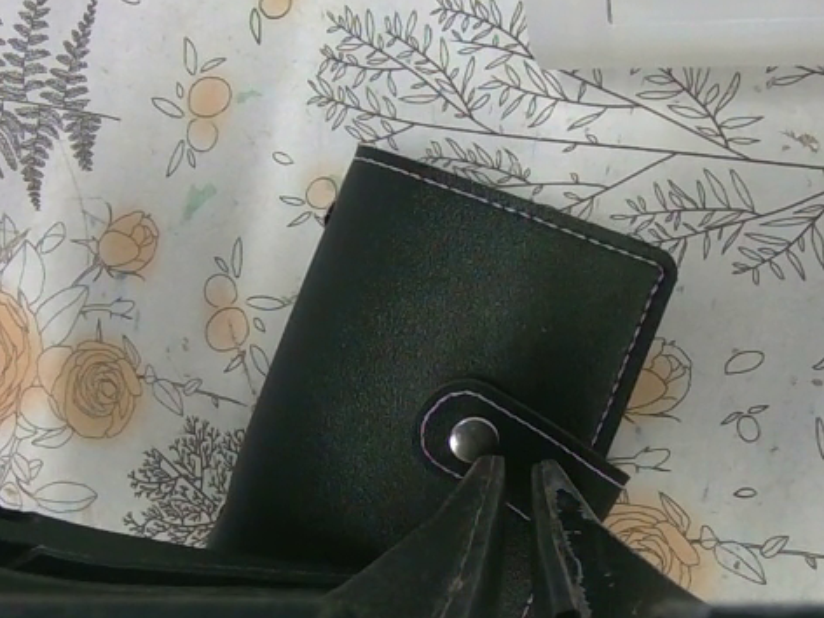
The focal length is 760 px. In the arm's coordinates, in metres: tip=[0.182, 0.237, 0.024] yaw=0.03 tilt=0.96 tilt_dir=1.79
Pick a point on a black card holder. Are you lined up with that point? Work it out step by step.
Black card holder: at (479, 306)
Where the gripper would land if lowered straight down: (518, 477)
Gap right in the image ≈ -0.009 m
Gap up in the image ≈ 0.035 m
Image right, in the arm's axes = (cos(yaw), sin(yaw)) = (cos(0.03), sin(0.03)) = (1.000, 0.030)
Image up, in the arm's axes = (-sin(yaw), cos(yaw)) = (-0.030, 1.000)
Move = gap right × image right + gap up × image up = -0.009 × (1.000, 0.030) + 0.035 × (-0.030, 1.000) = (-0.010, 0.035) m
Goal = tip + move = (0.182, 0.237) + (-0.010, 0.035) = (0.172, 0.272) m
Length of the move = √((-0.010)² + 0.035²) = 0.036 m
Lined up (within 0.02 m)? 0.036 ≥ 0.02, so no
